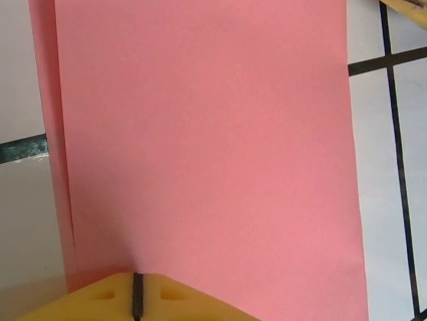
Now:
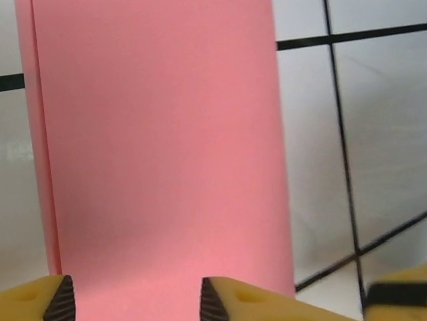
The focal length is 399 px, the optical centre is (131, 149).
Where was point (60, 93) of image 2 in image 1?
[48, 166]
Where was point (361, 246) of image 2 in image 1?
[421, 308]
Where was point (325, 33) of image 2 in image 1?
[383, 53]
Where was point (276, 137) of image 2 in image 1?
[326, 190]
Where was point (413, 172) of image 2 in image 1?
out of view
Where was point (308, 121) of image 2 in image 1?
[363, 165]
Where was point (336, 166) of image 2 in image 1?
[395, 216]
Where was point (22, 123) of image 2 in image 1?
out of view
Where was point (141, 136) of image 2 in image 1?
[157, 211]
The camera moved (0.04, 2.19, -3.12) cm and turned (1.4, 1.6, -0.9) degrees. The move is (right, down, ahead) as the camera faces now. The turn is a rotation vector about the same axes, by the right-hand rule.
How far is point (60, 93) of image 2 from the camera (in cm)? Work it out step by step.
Match in image 1: (48, 166)
Lens distortion: small
Corrected for the turn = (48, 166) rotated by (-1.4, -1.6, 0.9) degrees = (36, 175)
Disparity in y = 175 − 93 = 82 px
Pixels from centre = 175 − 149 = 26 px
Depth = (focal length × move down − pixels from centre × move ahead) ÷ disparity = (399 × 2.19 − 26 × (-3.12)) ÷ 82 = (873.81 − (-81.12)) ÷ 82 = 954.93 ÷ 82 = 11.6 cm
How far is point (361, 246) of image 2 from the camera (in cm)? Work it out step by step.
Match in image 1: (421, 308)
Lens distortion: small
Corrected for the turn = (421, 308) rotated by (-1.4, -1.6, 0.9) degrees = (405, 321)
Disparity in y = 321 − 246 = 75 px
Pixels from centre = 321 − 149 = 172 px
Depth = (focal length × move down − pixels from centre × move ahead) ÷ disparity = (399 × 2.19 − 172 × (-3.12)) ÷ 75 = (873.81 − (-536.64)) ÷ 75 = 1410.45 ÷ 75 = 18.8 cm
